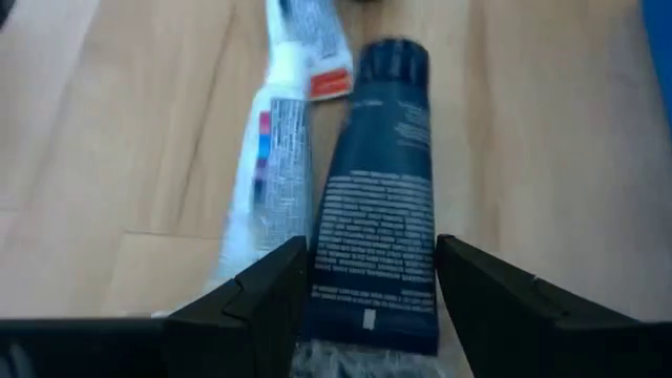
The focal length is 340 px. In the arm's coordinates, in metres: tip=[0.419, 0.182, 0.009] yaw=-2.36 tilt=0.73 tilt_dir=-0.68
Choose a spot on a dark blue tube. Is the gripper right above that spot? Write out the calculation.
Dark blue tube: at (379, 210)
Going straight down, the gripper lands at: (370, 249)
Offset right in the picture ≈ 0.003 m
Offset up in the picture ≈ 0.010 m
Picture right, in the arm's axes = (cos(yaw), sin(yaw)) = (cos(-2.36), sin(-2.36)) = (-0.710, -0.704)
Picture up, in the arm's axes = (-sin(yaw), cos(yaw)) = (0.704, -0.710)
Move = offset right * picture right + offset up * picture up = 0.003 * (-0.710, -0.704) + 0.010 * (0.704, -0.710) = (0.005, -0.009) m
Target = tip + move = (0.419, 0.182) + (0.005, -0.009) = (0.424, 0.173) m
Length of the move = sqrt(0.005^2 + (-0.009)^2) = 0.010 m
Lined up (within 0.02 m)? 0.010 < 0.02, so yes
